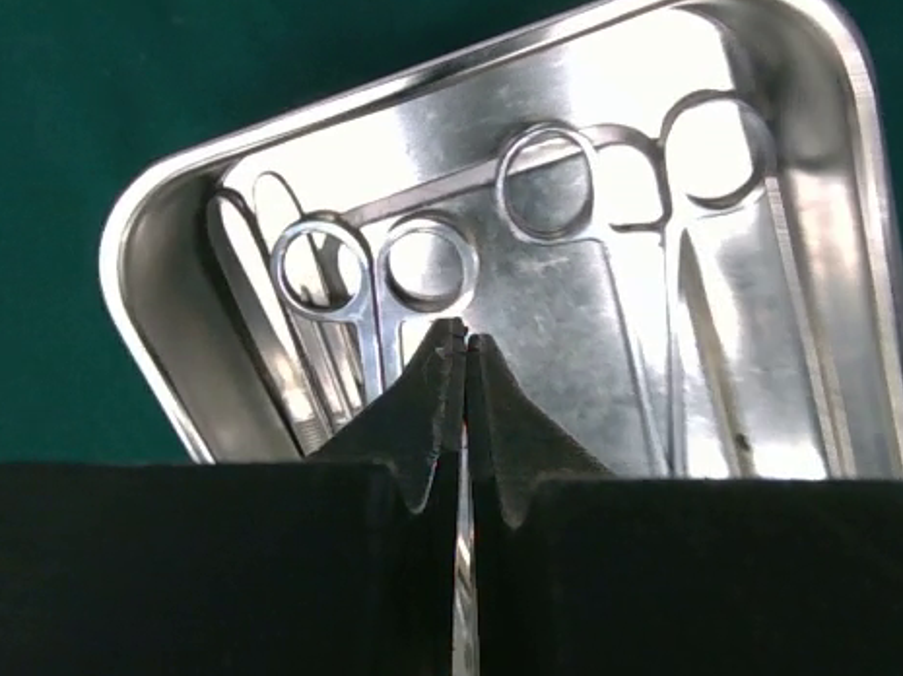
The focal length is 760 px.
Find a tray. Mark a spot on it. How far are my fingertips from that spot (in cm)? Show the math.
Where the fingertips would meet: at (464, 348), depth ≈ 14.9 cm
Tray: at (725, 335), depth ≈ 20.9 cm
Ahead = object depth − fingertip depth = 20.9 − 14.9 = 6.0 cm
Right of the fingertips ≈ 7.2 cm
Down from the fingertips ≈ 0.4 cm
Total distance = √(ahead² + right² + down²) = √(6.0² + 7.2² + 0.4²) = 9.4 cm
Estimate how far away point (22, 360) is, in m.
0.214
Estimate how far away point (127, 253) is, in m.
0.163
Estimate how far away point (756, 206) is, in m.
0.196
